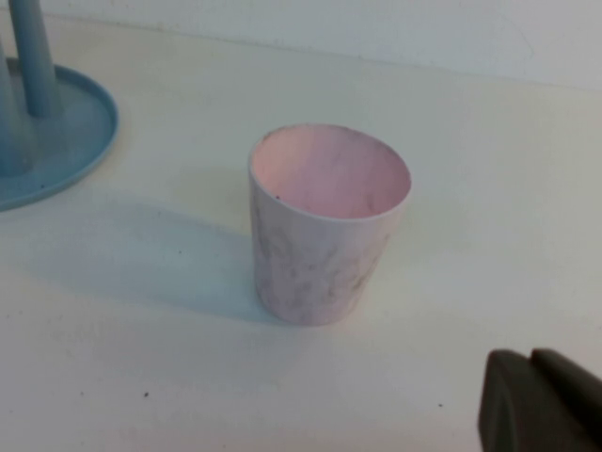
the pink cup at (331,185) how wide
6.7 cm
How far does the pink cup at (331,185) extend at its longest?
10.3 cm
How far into the scene is the pink cup at (331,185), counting from the camera?
31.4 cm
